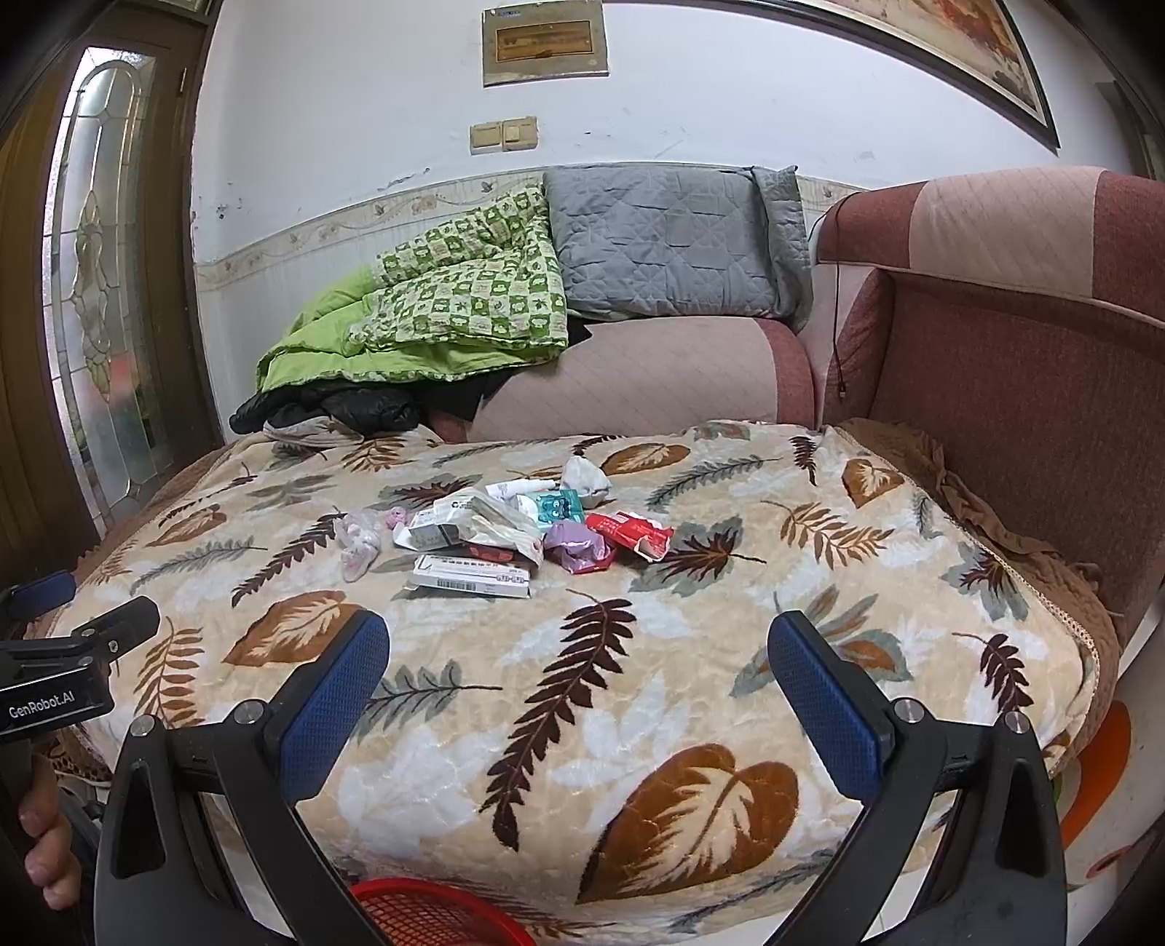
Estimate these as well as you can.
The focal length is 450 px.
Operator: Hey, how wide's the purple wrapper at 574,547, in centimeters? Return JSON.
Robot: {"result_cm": 4.8}
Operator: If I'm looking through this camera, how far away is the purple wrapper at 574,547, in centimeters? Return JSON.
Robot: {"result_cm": 44.7}
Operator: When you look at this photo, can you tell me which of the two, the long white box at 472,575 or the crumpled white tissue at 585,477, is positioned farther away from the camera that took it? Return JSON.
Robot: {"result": "crumpled white tissue"}
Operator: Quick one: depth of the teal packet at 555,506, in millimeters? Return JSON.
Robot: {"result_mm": 517}
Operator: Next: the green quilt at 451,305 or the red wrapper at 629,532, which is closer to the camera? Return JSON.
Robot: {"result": "red wrapper"}
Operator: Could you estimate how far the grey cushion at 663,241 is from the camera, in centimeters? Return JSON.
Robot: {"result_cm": 84.1}
